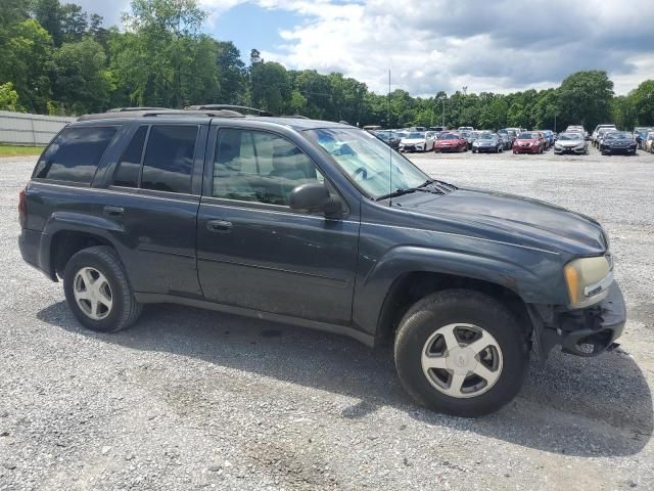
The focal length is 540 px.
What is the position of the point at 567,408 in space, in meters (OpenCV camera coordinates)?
(1.58, 1.07, 3.57)

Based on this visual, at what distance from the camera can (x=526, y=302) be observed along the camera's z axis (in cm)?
321

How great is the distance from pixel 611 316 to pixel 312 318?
193 centimetres

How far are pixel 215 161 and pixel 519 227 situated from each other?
2280 millimetres

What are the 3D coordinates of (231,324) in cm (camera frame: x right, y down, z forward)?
(-88, 73, 501)

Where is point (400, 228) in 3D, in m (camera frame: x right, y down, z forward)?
(0.47, -0.11, 3.52)

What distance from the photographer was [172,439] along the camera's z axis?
3.21 meters

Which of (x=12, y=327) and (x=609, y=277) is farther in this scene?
(x=12, y=327)

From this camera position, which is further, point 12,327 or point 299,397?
point 12,327

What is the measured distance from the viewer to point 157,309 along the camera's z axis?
17.6ft

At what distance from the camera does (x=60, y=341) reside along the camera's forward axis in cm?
461

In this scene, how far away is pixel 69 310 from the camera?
5211 mm

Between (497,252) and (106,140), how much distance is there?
341cm

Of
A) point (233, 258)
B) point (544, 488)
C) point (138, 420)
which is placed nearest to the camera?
point (544, 488)

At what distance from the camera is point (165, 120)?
14.8 ft

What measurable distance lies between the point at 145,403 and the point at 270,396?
82 cm

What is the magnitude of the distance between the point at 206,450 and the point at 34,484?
88cm

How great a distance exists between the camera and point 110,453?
3.07 metres

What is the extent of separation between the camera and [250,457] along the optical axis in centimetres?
304

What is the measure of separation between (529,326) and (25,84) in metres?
71.7

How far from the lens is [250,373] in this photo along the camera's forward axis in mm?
4043

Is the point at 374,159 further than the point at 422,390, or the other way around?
the point at 374,159

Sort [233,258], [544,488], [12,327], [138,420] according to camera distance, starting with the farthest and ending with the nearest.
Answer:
[12,327]
[233,258]
[138,420]
[544,488]
